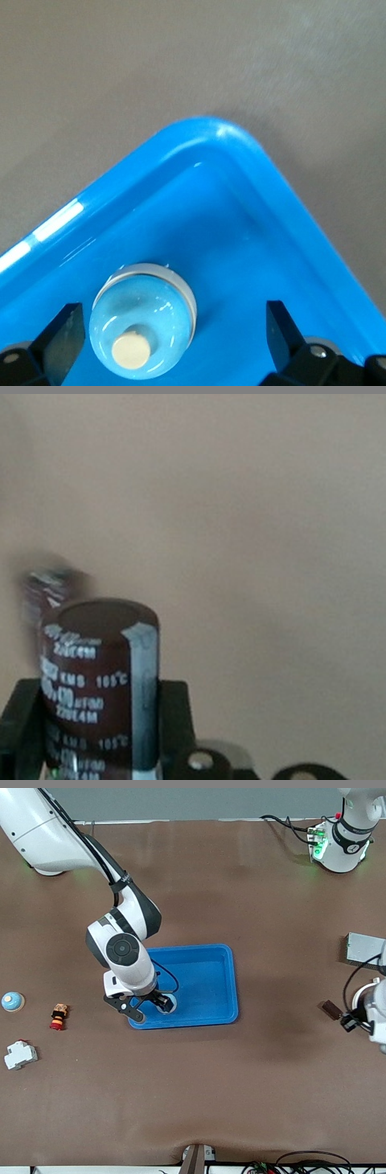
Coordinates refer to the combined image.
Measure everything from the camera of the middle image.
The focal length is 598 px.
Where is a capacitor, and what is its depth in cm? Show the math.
Location: (97, 702)
Edges: (43, 704), (157, 704)
Size in pixels = 157 - 43 = 114 px
Physical size: about 2.8 cm
Distance from the camera = focal length * physical size / size in pixels = 598 * 2.8 / 114 = 14.7 cm
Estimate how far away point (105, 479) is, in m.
0.30
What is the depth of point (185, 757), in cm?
11.9
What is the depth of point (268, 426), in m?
0.29
